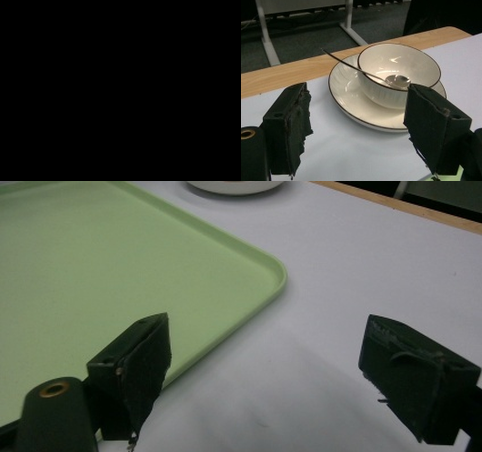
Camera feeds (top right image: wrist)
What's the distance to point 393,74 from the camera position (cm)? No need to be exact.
33 centimeters.

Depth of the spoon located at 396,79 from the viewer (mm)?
323 millimeters.

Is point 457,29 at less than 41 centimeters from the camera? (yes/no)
No.

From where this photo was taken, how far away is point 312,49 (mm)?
1572 millimeters.

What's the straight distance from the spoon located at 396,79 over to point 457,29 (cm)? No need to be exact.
42 centimeters.

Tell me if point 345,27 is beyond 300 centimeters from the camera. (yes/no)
No.

